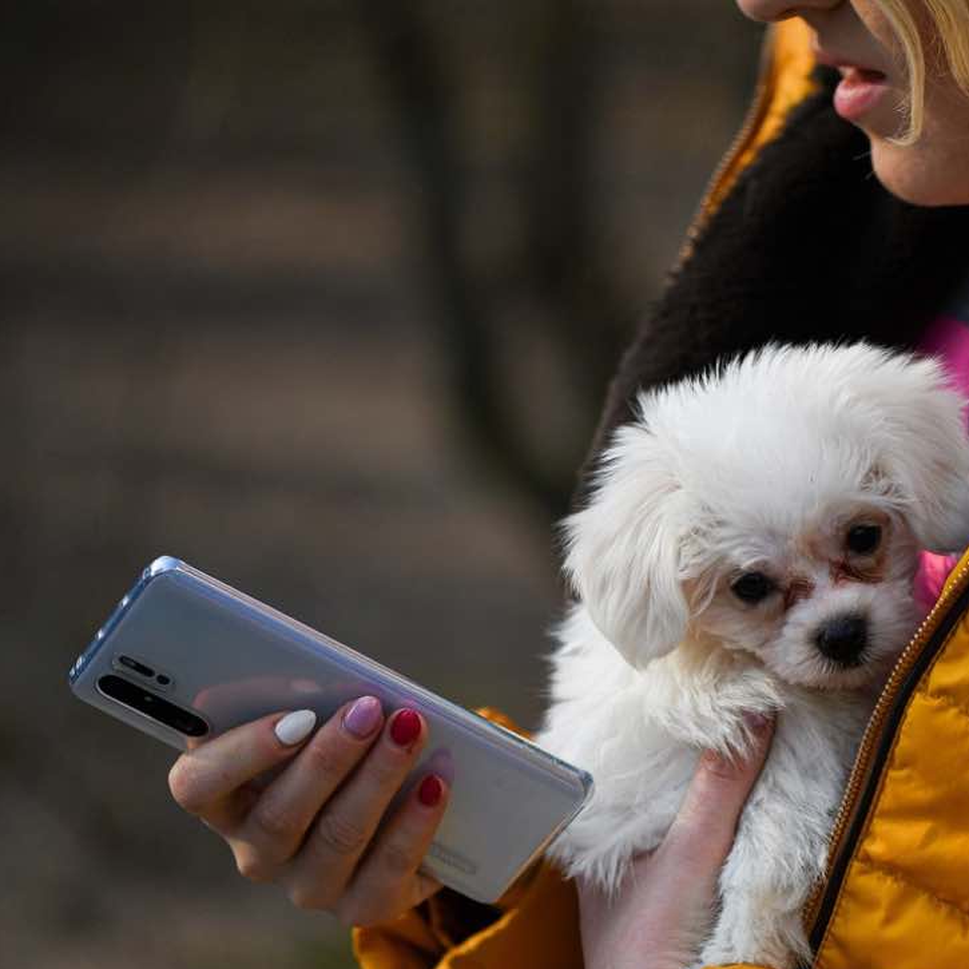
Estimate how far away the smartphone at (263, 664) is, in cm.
166.6
